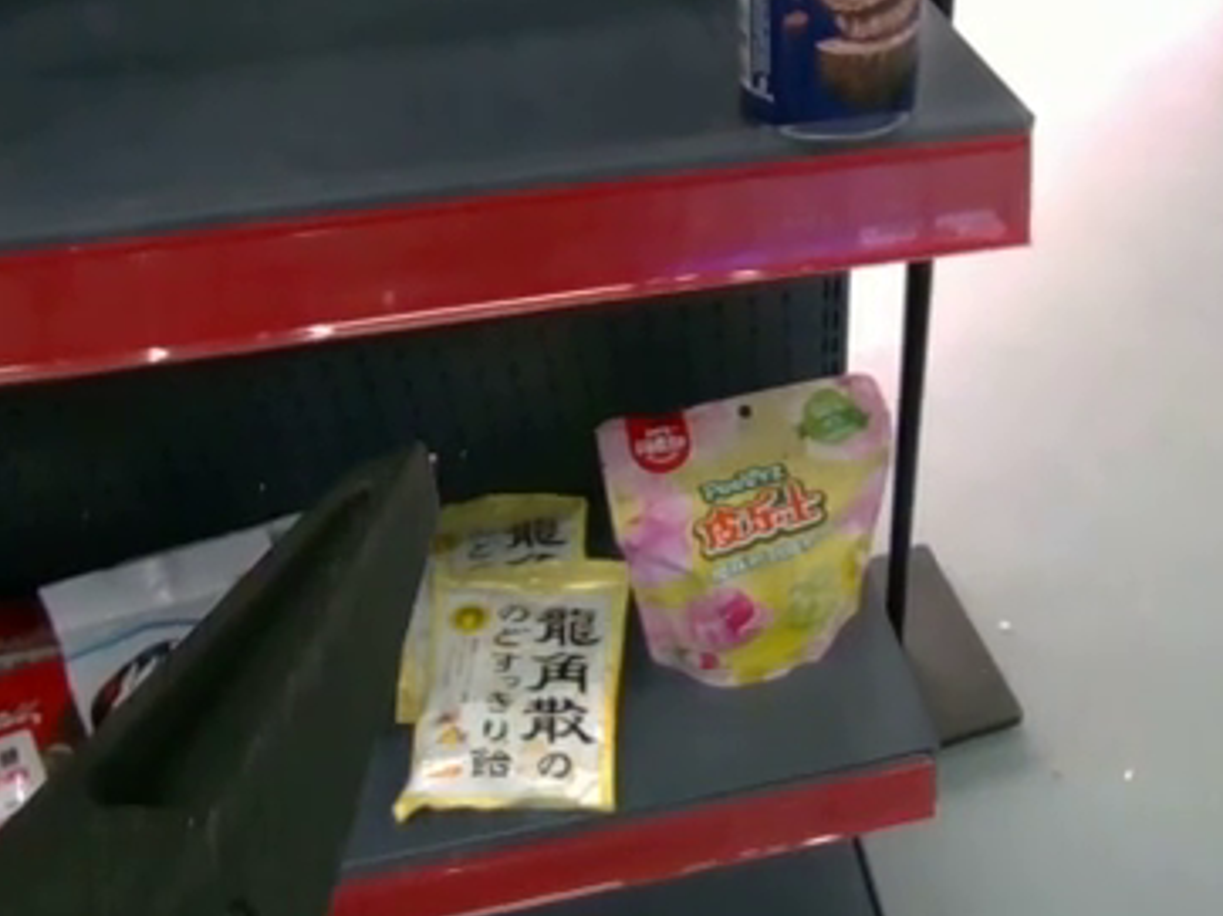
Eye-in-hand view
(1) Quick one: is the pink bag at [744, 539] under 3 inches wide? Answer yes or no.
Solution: no
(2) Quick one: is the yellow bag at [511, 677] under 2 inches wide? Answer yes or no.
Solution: no
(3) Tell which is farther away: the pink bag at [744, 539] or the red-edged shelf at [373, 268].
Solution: Of the pink bag at [744, 539] and the red-edged shelf at [373, 268], the one farther from the camera is the pink bag.
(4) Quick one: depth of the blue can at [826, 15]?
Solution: The z-distance from the camera to the blue can at [826, 15] is 14.4 inches.
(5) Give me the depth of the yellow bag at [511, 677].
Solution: The distance from the camera to the yellow bag at [511, 677] is 28.3 inches.
